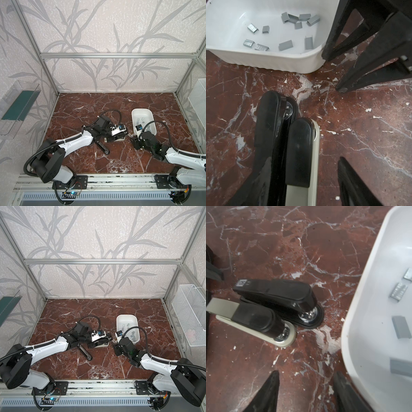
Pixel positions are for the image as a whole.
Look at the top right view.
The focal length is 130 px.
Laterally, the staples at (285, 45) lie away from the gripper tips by 33 millimetres left.
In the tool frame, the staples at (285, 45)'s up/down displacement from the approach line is 47 millimetres up.
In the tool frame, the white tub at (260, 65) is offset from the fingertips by 75 millimetres left, 21 millimetres up and 163 millimetres forward.
